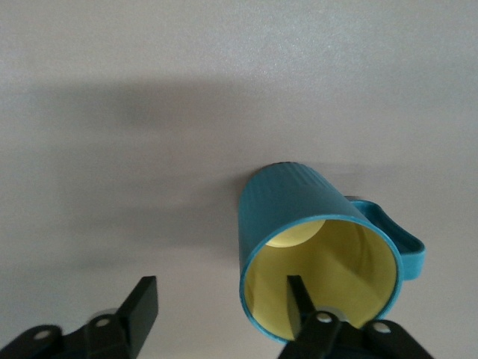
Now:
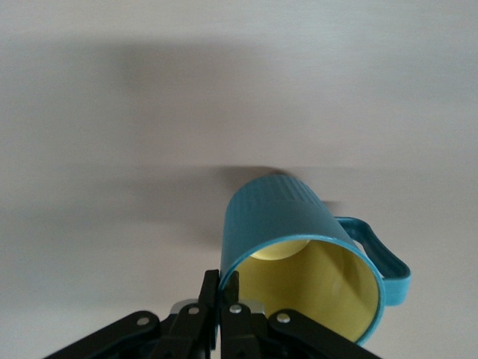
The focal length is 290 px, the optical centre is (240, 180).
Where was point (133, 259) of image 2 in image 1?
[73, 296]
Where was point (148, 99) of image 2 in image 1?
[64, 130]
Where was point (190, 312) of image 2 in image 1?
on the gripper
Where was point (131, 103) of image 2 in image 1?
[47, 135]
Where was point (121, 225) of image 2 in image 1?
[55, 261]
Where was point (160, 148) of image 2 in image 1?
[84, 178]
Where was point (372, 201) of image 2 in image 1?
hidden
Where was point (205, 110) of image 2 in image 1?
[124, 135]
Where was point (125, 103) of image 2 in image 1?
[42, 135]
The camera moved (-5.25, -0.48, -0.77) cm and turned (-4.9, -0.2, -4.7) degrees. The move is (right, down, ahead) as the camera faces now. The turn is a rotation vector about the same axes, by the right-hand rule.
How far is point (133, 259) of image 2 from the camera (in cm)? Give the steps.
Match in image 1: (73, 296)
Lens distortion: small
Without the rotation = (73, 296) rotated by (4.9, 0.2, 4.7) degrees = (71, 255)
Parallax in x = 71 − 133 = -62 px
Pixels from centre = 71 − 240 = -169 px
Depth = (focal length × move right − pixels from centre × move ahead) ÷ parallax = (290 × (-5.25) − (-169) × (-0.77)) ÷ (-62) = (-1522.5 − 130.13) ÷ (-62) = -1652.63 ÷ (-62) = 26.7 cm
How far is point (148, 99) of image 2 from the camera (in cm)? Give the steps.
Match in image 1: (64, 130)
Lens distortion: small
Without the rotation = (64, 130) rotated by (4.9, 0.2, 4.7) degrees = (68, 90)
Parallax in x = 68 − 148 = -80 px
Pixels from centre = 68 − 240 = -172 px
Depth = (focal length × move right − pixels from centre × move ahead) ÷ parallax = (290 × (-5.25) − (-172) × (-0.77)) ÷ (-80) = (-1522.5 − 132.44) ÷ (-80) = -1654.94 ÷ (-80) = 20.7 cm
